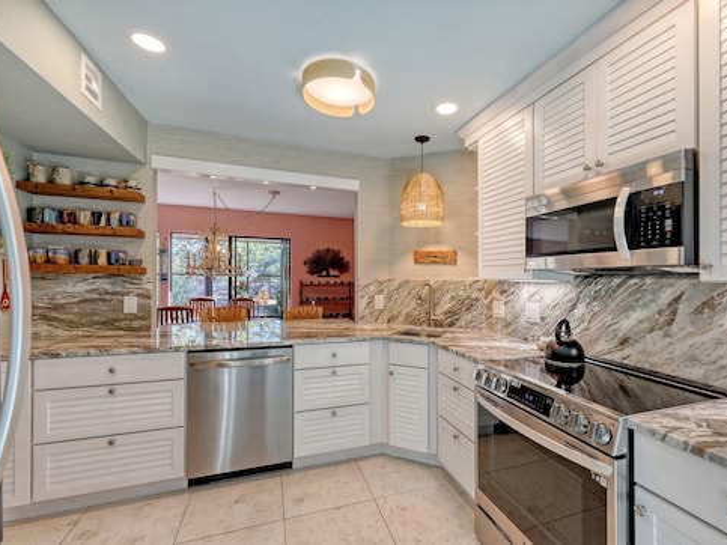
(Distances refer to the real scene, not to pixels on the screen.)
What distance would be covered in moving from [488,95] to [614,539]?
2.33 m

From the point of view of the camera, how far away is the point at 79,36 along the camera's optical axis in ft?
6.72

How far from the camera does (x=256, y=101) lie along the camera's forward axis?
267 centimetres

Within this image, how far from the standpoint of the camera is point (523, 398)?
1531 mm

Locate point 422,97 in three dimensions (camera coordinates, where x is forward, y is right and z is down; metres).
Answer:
(2.47, 0.40, -1.14)

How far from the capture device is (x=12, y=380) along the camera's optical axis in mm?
856

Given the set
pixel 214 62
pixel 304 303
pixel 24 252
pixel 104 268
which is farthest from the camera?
pixel 304 303

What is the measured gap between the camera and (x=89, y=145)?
2734mm

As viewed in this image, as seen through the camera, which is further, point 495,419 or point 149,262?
point 149,262

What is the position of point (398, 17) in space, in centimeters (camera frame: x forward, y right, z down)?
(174, 17, -116)

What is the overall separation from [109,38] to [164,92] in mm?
566

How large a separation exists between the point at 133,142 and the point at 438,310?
8.63 feet

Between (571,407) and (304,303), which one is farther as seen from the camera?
(304,303)

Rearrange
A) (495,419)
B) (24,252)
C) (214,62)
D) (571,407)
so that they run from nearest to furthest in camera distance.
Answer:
(24,252) < (571,407) < (495,419) < (214,62)

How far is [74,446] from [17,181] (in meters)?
1.74

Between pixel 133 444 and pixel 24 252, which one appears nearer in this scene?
pixel 24 252

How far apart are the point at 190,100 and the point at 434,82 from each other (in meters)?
1.64

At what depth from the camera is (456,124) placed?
2.83 m

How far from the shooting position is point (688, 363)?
58.1 inches

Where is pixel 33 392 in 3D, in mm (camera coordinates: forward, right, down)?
(2215, -1720, 632)

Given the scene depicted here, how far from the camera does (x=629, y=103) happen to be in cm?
152

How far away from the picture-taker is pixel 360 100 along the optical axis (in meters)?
2.24

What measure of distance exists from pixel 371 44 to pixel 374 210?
1810 mm
